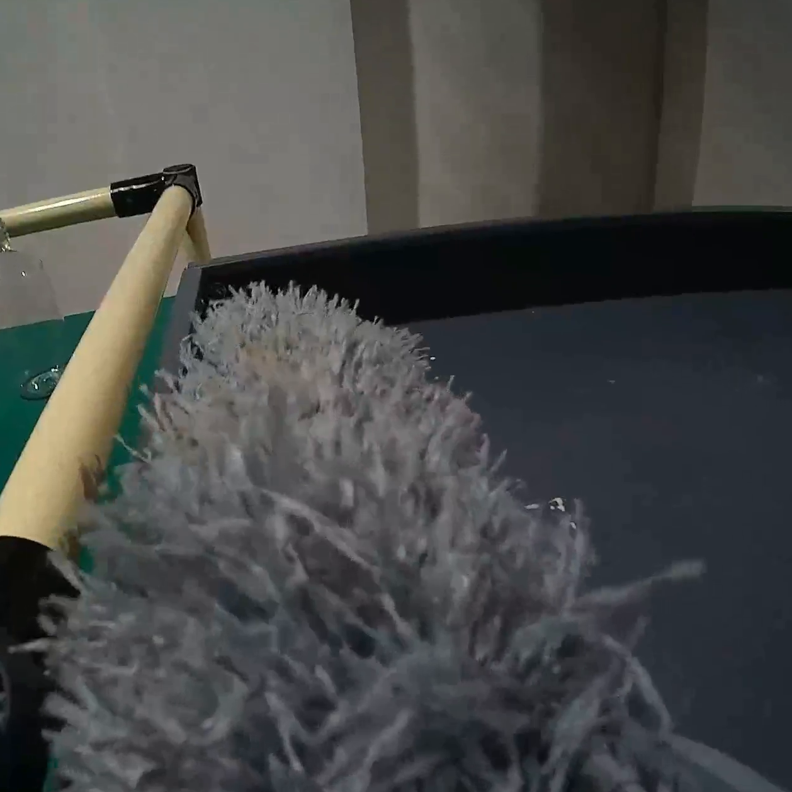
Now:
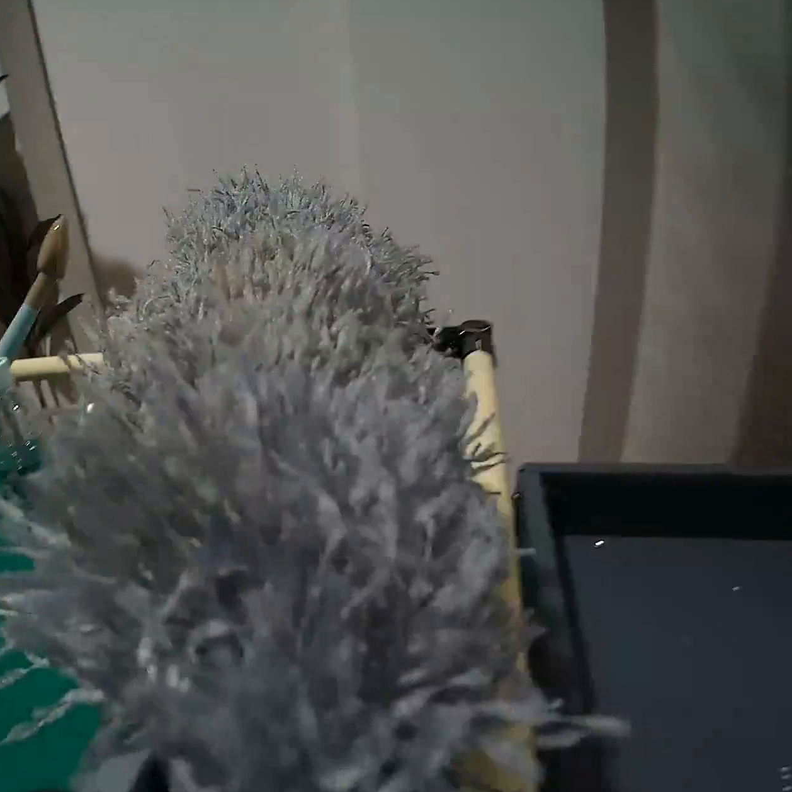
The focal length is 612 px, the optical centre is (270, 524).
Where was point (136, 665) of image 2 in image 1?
moved
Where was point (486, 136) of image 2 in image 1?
[233, 30]
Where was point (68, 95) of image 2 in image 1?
out of view
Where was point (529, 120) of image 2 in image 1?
[274, 10]
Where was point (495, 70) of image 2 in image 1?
out of view
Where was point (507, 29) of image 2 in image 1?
out of view
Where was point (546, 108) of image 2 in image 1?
out of view
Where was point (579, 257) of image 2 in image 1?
[343, 146]
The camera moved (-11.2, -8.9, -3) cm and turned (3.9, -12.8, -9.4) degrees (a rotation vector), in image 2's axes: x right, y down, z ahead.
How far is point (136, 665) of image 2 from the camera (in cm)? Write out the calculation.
Same point in image 1: it moved, so can't triangulate
Depth by eye ~ 7.8 cm
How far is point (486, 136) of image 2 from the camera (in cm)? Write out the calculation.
Same point in image 1: (233, 30)
Lens distortion: too large to triangulate
Depth by eye ~ 117.3 cm
